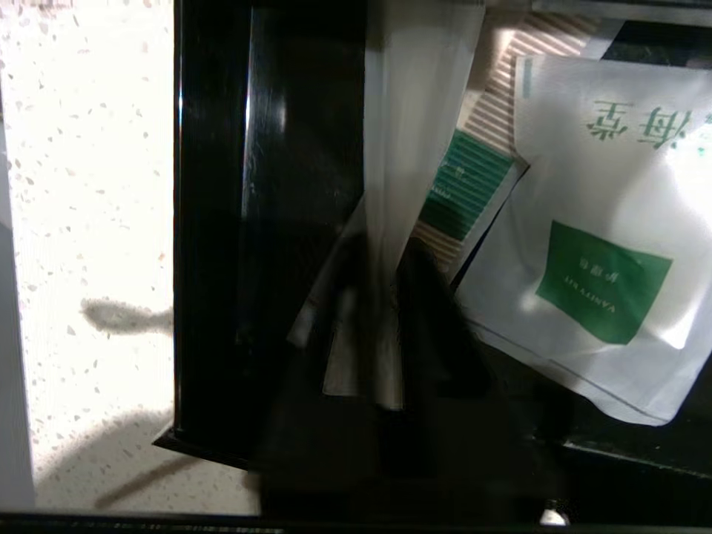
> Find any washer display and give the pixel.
Can't see any washer display
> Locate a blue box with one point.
No blue box visible
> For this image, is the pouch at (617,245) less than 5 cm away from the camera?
No
